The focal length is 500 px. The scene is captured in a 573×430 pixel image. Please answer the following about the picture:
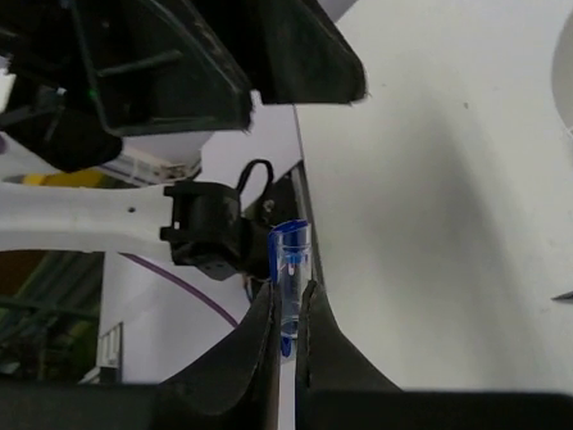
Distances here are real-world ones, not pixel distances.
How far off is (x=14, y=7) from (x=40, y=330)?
11.425ft

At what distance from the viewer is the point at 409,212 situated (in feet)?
1.52

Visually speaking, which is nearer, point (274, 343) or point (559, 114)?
point (274, 343)

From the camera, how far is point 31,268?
4.11 meters

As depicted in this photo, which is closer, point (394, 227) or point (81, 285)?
point (394, 227)

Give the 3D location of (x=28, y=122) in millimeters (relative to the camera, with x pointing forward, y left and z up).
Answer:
(316, 156, 56)

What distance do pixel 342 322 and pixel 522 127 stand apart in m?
0.24

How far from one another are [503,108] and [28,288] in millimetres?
4369

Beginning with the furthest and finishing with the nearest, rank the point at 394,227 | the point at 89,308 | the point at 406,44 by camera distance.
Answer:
the point at 89,308
the point at 406,44
the point at 394,227

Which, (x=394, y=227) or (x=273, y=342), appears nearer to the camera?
(x=273, y=342)

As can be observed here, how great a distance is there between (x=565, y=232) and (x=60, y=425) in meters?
0.38

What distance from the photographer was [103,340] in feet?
3.17

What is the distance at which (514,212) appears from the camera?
37.9 centimetres

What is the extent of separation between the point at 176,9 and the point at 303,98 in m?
0.05

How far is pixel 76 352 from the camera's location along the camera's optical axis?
3.31m

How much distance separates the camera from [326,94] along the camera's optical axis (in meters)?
0.18

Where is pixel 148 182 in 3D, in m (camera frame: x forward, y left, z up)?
(0.861, 0.231, 0.053)

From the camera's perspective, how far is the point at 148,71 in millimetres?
198

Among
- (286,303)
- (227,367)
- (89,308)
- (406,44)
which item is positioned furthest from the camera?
(89,308)

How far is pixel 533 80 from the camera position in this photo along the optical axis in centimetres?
40.1

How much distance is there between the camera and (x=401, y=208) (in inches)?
18.56

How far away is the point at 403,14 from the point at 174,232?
1.123ft

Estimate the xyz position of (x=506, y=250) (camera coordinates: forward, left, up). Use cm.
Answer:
(37.3, -16.9, -2.7)
